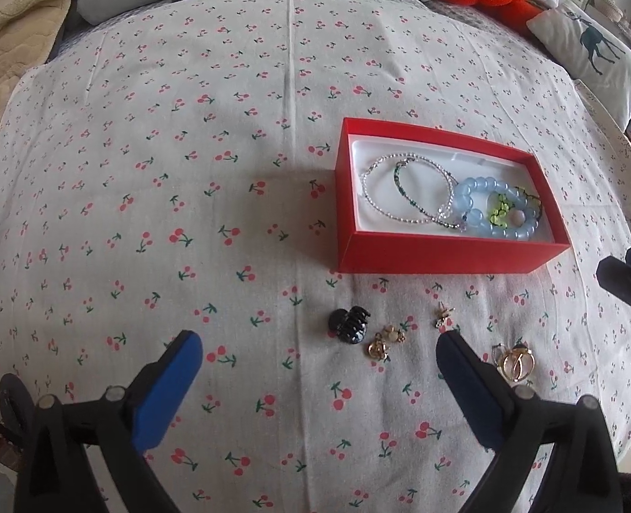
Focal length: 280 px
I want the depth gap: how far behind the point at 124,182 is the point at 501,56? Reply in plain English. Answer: In this image, the point at 501,56 is behind the point at 124,182 by roughly 130 mm.
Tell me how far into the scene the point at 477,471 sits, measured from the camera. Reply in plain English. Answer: Measured from the camera, the point at 477,471 is 130 mm away.
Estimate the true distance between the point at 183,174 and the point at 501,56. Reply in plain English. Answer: The distance from the point at 183,174 to the point at 501,56 is 546 mm.
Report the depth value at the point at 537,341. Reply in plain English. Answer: The point at 537,341 has a depth from the camera of 176 mm.
